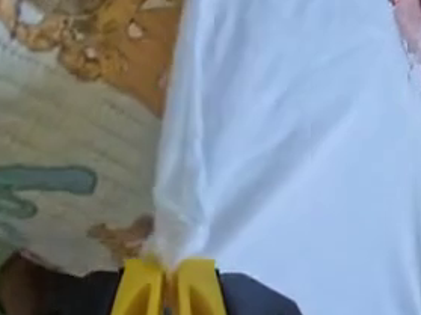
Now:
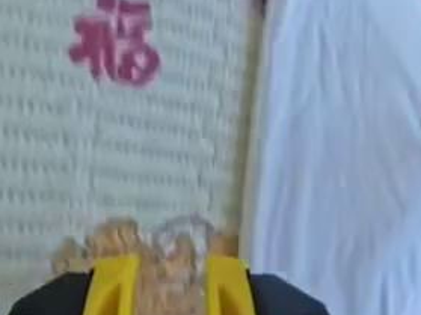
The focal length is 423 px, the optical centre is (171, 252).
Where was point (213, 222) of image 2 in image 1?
out of view
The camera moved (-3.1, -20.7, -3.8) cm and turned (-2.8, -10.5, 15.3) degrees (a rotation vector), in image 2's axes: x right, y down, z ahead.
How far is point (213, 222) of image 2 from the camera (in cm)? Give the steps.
Match in image 1: out of view, so can't triangulate
Estimated depth ≈ 21.5 cm
